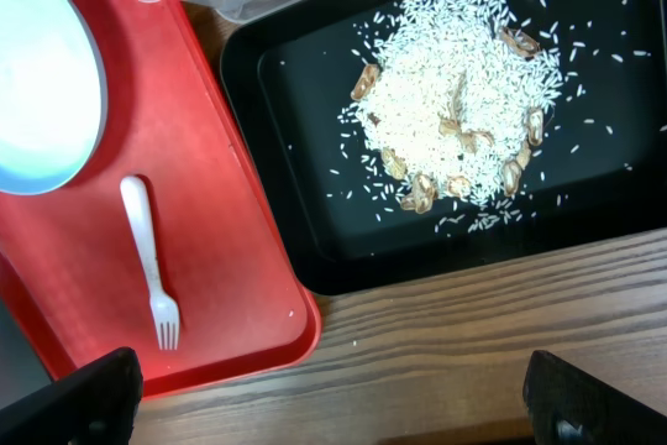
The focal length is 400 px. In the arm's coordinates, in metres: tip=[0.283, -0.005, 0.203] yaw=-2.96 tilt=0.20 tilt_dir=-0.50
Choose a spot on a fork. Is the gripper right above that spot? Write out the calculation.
Fork: pixel (134, 189)
Going straight down, the gripper lands at: (379, 185)
Gap right in the picture ~ -0.198 m
Gap up in the picture ~ -0.011 m
Picture right, in the arm's axes = (cos(yaw), sin(yaw)) = (cos(-2.96), sin(-2.96)) = (-0.984, -0.181)
Picture up, in the arm's axes = (-sin(yaw), cos(yaw)) = (0.181, -0.984)
Move = gap right * picture right + gap up * picture up = -0.198 * (-0.984, -0.181) + (-0.011) * (0.181, -0.984) = (0.193, 0.047) m
Target = tip + move = (0.283, -0.005) + (0.193, 0.047) = (0.476, 0.042) m
Distance to move = sqrt(0.193**2 + 0.047**2) = 0.199 m
Lined up (within 0.02 m)? 0.199 >= 0.02, so no
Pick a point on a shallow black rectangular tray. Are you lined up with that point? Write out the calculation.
Shallow black rectangular tray: pixel (290, 67)
Going straight down, the gripper lands at: (379, 185)
Gap right in the picture ~ -0.065 m
Gap up in the picture ~ 0.081 m
Picture right, in the arm's axes = (cos(yaw), sin(yaw)) = (cos(-2.96), sin(-2.96)) = (-0.984, -0.181)
Picture up, in the arm's axes = (-sin(yaw), cos(yaw)) = (0.181, -0.984)
Move = gap right * picture right + gap up * picture up = -0.065 * (-0.984, -0.181) + 0.081 * (0.181, -0.984) = (0.079, -0.068) m
Target = tip + move = (0.283, -0.005) + (0.079, -0.068) = (0.362, -0.073) m
Distance to move = sqrt(0.079**2 + (-0.068)**2) = 0.104 m
Lined up (within 0.02 m)? 0.104 >= 0.02, so no
